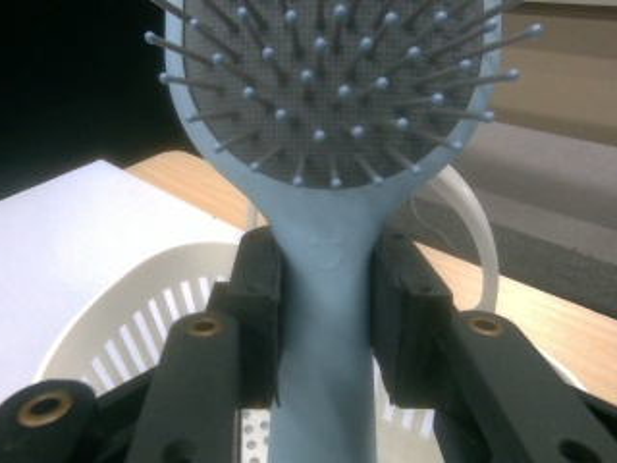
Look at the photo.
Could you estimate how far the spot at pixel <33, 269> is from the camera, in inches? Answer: 12.6 inches
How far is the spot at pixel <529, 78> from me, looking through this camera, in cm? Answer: 132.4 centimetres
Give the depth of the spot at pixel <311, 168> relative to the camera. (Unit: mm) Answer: 85 millimetres
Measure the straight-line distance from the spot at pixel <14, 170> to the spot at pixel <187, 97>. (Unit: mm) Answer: 478 millimetres
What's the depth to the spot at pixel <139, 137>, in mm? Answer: 571 millimetres
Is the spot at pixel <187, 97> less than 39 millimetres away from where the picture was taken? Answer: no
